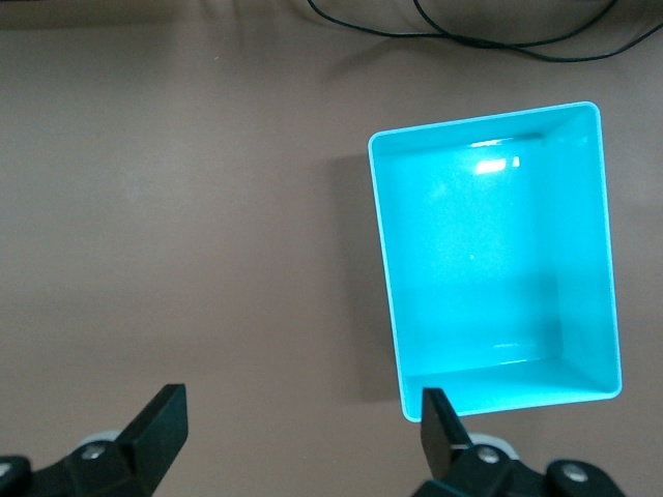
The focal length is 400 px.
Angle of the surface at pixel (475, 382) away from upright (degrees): 3
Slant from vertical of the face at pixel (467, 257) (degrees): 90
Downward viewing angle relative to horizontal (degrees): 85
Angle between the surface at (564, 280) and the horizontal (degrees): 86
